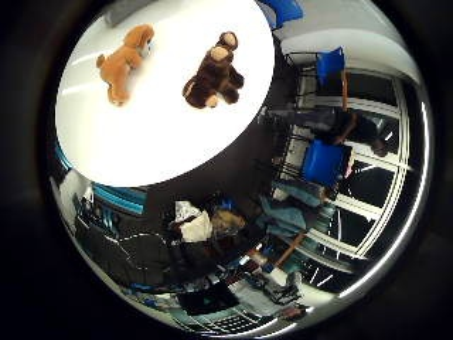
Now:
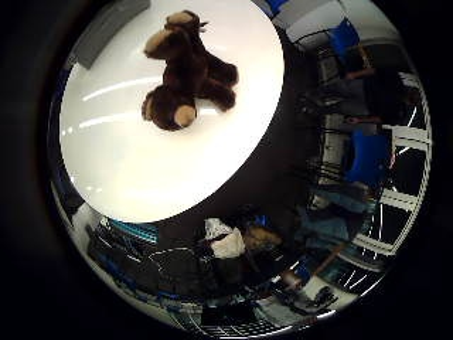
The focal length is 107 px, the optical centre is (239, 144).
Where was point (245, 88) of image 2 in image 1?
[245, 93]
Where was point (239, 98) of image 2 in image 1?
[240, 99]
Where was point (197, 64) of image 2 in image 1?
[227, 72]
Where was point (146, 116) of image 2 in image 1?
[186, 94]
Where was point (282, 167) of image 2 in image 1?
[249, 161]
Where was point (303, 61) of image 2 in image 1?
[287, 72]
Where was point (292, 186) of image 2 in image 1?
[256, 179]
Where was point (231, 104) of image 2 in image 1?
[235, 101]
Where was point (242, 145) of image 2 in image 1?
[234, 129]
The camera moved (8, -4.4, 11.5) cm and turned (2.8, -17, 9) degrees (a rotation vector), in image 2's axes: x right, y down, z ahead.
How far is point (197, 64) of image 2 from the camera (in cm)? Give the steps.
Match in image 1: (227, 72)
Lens distortion: too large to triangulate
Depth ~ 13.8 cm
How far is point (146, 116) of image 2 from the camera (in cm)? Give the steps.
Match in image 1: (186, 94)
Lens distortion: too large to triangulate
Depth ~ 13.3 cm
